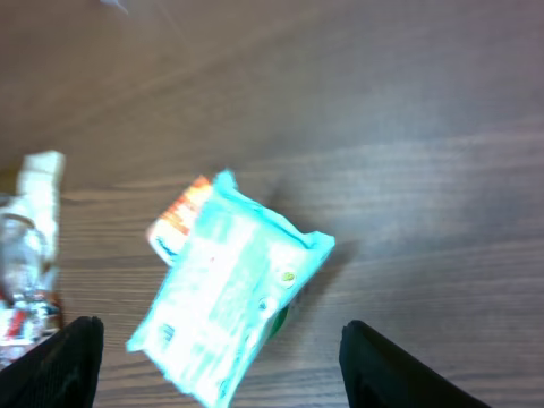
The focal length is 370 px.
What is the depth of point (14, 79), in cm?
44.7
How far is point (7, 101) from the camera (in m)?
0.448
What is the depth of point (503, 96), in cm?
25.1
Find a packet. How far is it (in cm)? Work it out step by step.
Position in the image: (247, 261)
Edge pixels: (169, 379), (274, 212)
Size in the image = √((274 - 169)² + (379 - 212)²) = 197 px
Physical size ≈ 11.6 cm
Depth = focal length · physical size / size in the image = 370 · 11.6 / 197 = 21.8 cm
